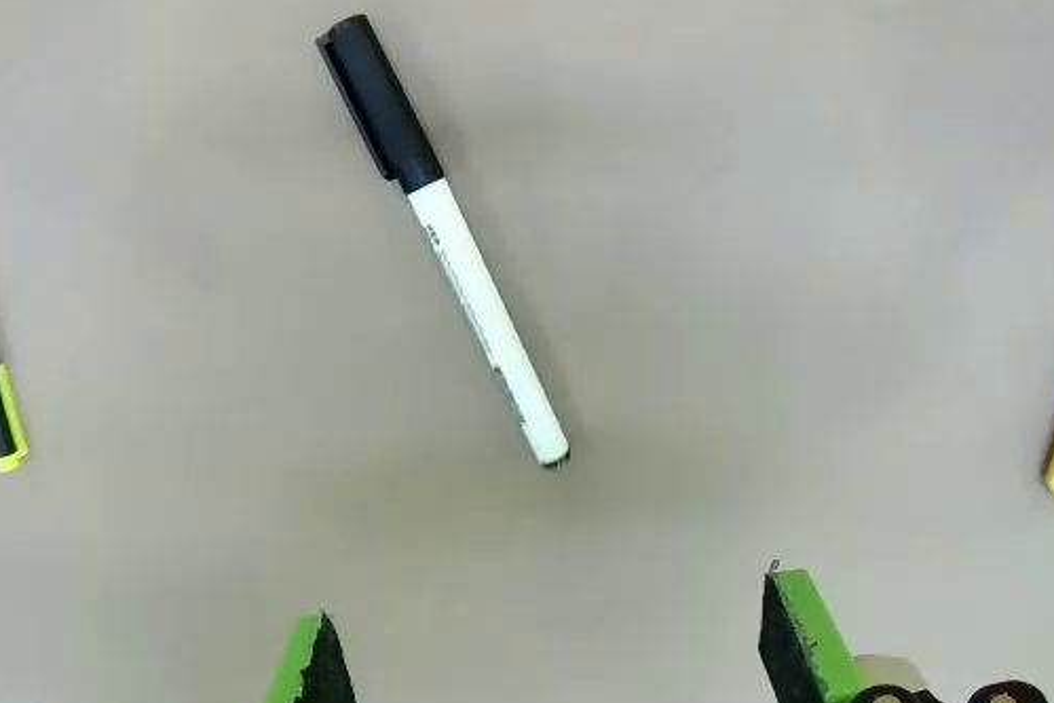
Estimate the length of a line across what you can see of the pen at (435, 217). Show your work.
Physical size ≈ 13.8 cm
Edge pixels: (338, 23), (558, 463)
Size in pixels = √((558 − 338)² + (463 − 23)²) = 492 px
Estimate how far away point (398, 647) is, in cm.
24.9
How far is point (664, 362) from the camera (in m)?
0.22
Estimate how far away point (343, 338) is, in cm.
21.9
